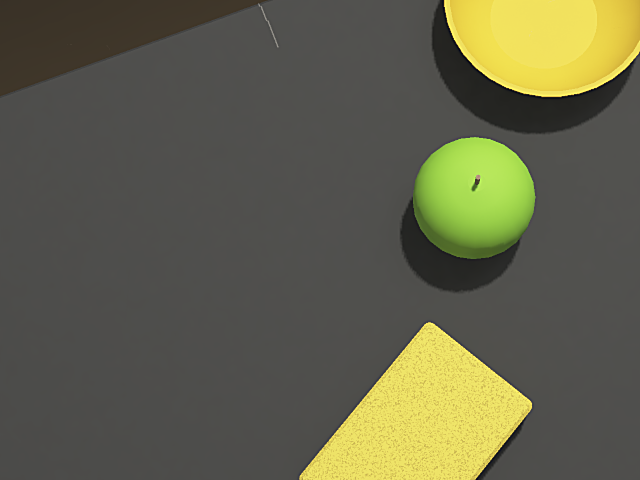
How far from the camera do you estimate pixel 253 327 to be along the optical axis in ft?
2.534

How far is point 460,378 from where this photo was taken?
73.4cm

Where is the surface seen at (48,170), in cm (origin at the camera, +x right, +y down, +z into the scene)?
(-15.5, -4.0, 80.0)

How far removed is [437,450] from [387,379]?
0.045 metres

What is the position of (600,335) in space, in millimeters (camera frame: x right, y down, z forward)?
(152, 52, 762)

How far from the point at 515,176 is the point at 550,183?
2.40 inches

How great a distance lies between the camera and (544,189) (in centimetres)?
78.3

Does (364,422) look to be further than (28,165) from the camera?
No

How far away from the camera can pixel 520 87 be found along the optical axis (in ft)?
2.504

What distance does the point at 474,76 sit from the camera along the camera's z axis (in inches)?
31.56

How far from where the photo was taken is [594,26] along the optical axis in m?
0.801

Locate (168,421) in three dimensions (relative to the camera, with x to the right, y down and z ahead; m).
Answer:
(-0.082, 0.099, 0.762)

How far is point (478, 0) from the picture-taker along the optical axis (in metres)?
0.803

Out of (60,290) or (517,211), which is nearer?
(517,211)

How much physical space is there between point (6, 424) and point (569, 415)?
0.305 m

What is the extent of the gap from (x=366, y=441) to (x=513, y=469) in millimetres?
83

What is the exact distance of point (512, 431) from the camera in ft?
2.387

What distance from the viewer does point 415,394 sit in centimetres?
73.3

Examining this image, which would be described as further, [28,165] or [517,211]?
[28,165]

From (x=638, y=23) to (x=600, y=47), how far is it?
2.6 cm

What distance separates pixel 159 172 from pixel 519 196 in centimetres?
20.7
